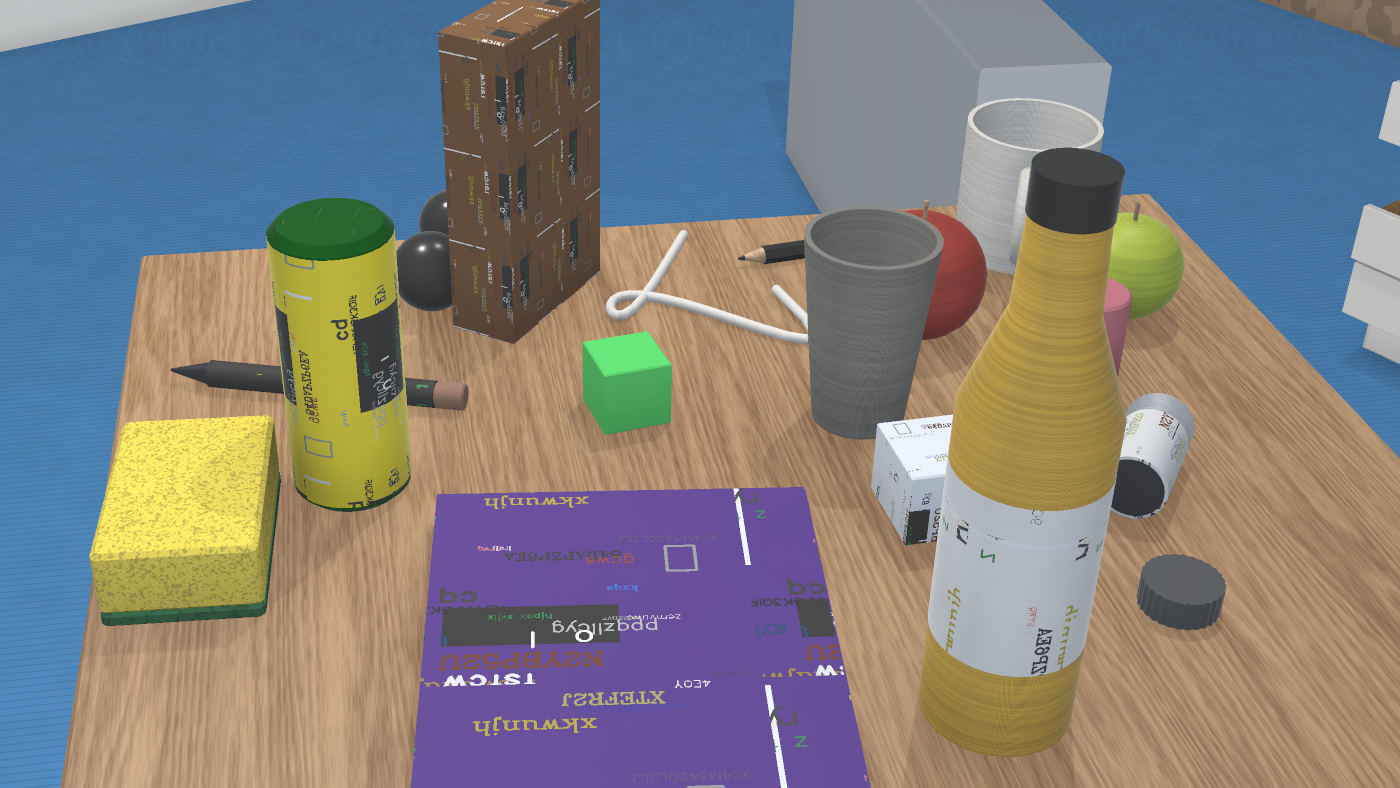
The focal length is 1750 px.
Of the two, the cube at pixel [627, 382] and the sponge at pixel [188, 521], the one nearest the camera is the sponge.
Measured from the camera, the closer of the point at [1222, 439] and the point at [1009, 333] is the point at [1009, 333].
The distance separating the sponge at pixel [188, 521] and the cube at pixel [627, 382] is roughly 21.8 cm.
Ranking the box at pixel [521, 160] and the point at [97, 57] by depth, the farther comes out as the point at [97, 57].
